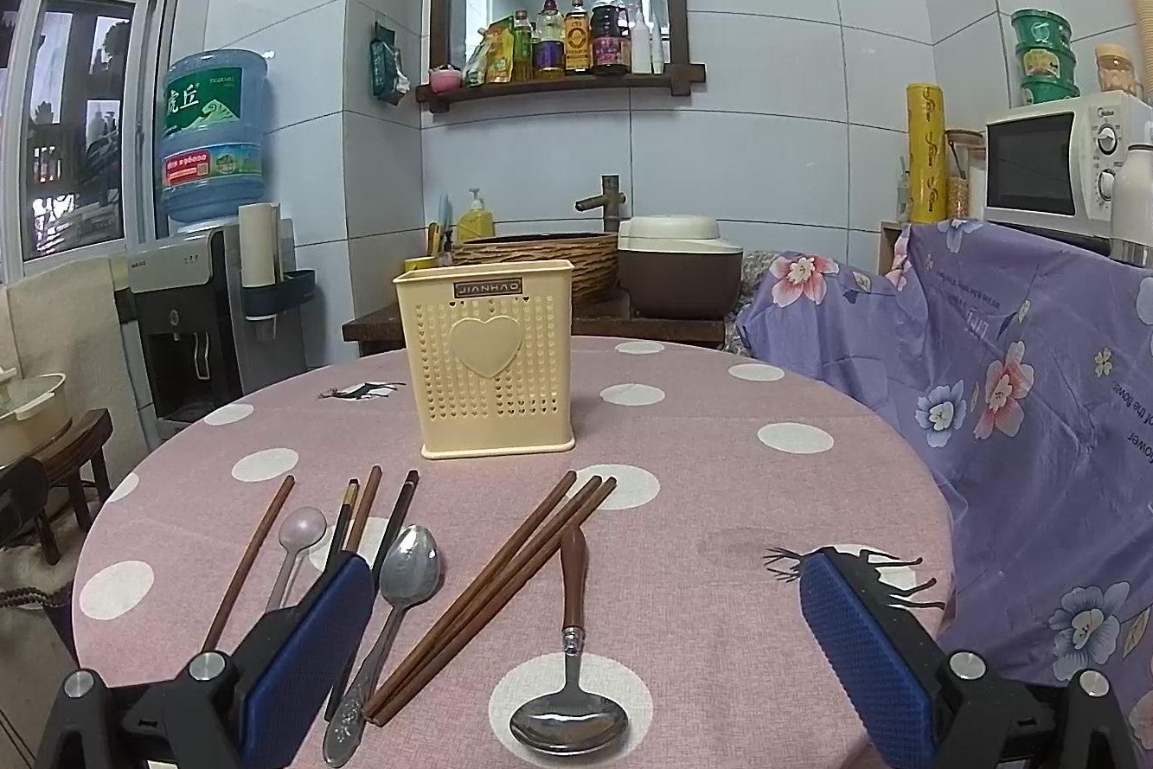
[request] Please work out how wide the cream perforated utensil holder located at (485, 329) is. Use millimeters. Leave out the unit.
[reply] 130
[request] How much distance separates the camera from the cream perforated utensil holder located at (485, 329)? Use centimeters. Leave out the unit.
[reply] 41.0
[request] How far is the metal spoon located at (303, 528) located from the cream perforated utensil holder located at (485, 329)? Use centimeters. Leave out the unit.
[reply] 20.4
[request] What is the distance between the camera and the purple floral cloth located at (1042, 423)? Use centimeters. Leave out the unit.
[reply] 53.3
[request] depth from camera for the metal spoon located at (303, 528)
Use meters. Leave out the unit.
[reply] 0.316
